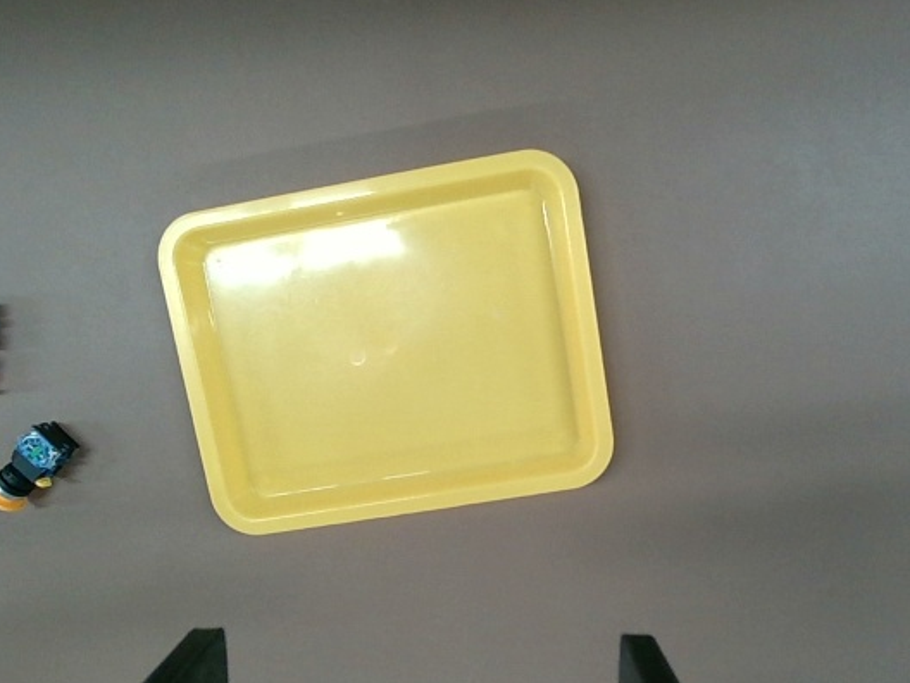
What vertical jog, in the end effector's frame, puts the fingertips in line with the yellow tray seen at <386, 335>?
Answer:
70mm up.
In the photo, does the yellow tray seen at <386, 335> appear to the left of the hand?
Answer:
Yes.
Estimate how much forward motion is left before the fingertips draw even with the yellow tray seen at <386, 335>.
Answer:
401mm.
